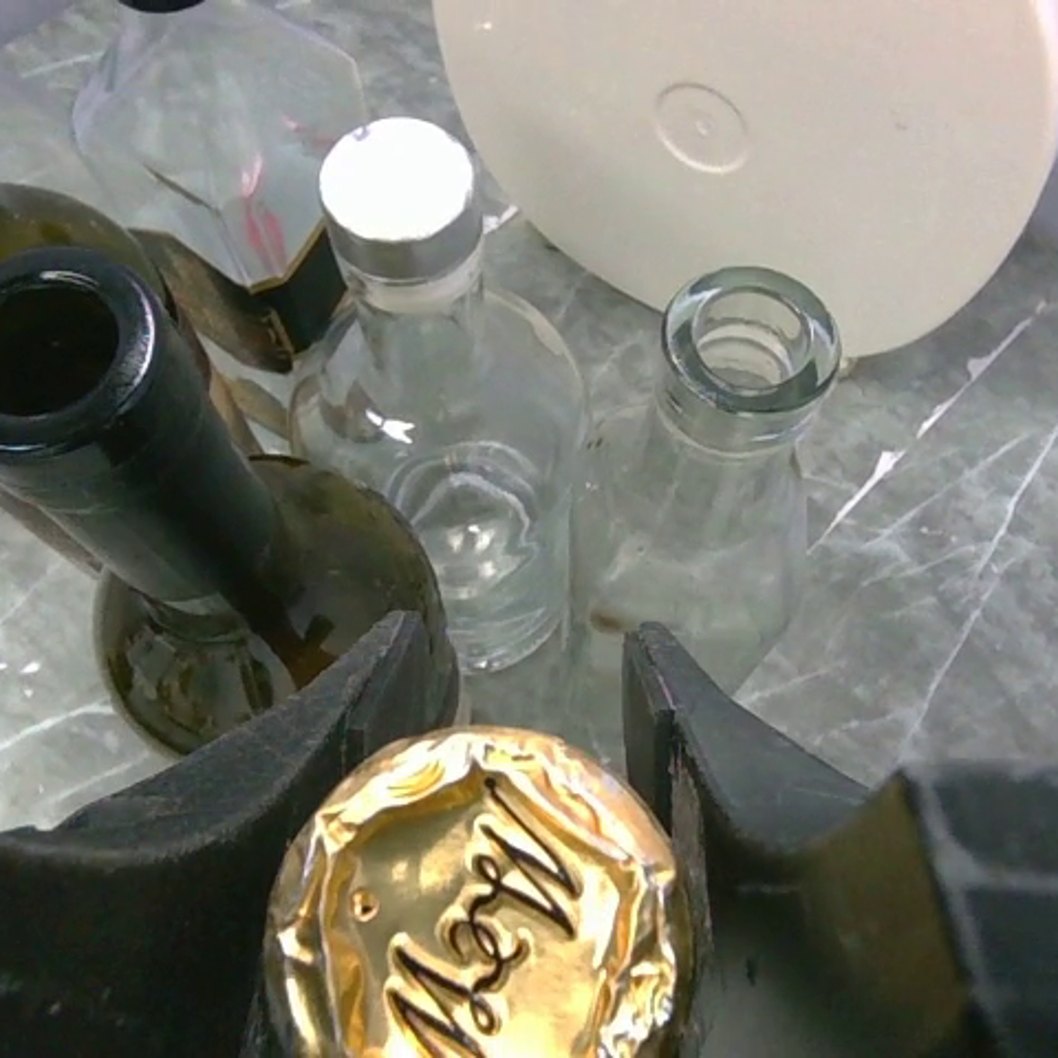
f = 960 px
Carrying the gold-capped bottle near <481, 902> to the wine bottle near <258, 556> means a horizontal move to the left in the frame.
The gold-capped bottle near <481, 902> is the target; the vertical direction the wine bottle near <258, 556> needs to travel in the image is down.
Against the silver cap near <395, 170>, in depth from the camera, the gold-capped bottle near <481, 902> is closer.
In distance from the camera, the gold-capped bottle near <481, 902> compared with the wine bottle near <258, 556> is closer.
In this shot, the vertical image direction of the silver cap near <395, 170> with respect to the wine bottle near <258, 556> is up.
